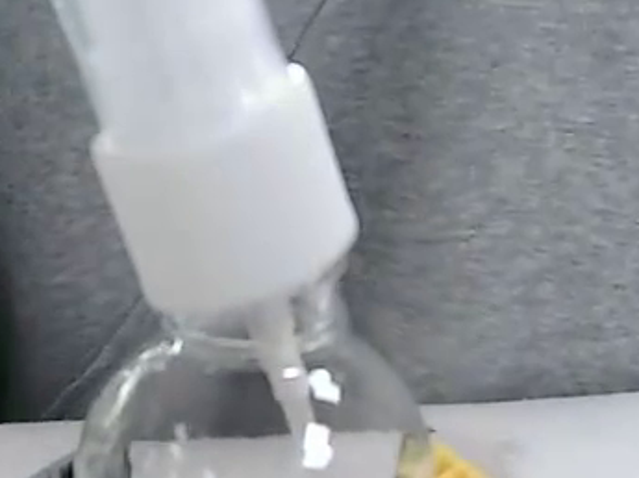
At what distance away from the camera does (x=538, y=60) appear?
0.29 meters

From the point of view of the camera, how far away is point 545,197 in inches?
11.78

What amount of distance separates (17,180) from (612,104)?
7.92 inches

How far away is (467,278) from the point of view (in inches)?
12.02

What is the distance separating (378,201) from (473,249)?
1.46 inches

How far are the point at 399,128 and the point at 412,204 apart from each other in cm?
2.7

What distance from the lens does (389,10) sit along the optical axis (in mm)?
283

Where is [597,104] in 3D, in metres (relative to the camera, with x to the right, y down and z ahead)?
(0.091, -0.044, 0.295)

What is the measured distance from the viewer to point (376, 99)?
29.2 cm

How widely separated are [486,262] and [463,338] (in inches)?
1.15

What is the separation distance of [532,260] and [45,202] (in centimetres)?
17.1

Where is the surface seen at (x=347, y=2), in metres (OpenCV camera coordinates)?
(0.009, -0.076, 0.279)

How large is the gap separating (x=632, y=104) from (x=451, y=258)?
7.7cm

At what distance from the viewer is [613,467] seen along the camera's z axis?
0.26 metres

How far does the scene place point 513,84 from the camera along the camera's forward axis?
0.29 metres

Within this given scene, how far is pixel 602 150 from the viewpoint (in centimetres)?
29.7

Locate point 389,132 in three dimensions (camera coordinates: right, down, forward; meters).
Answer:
(0.024, -0.036, 0.295)

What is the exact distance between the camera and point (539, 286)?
30.6 centimetres
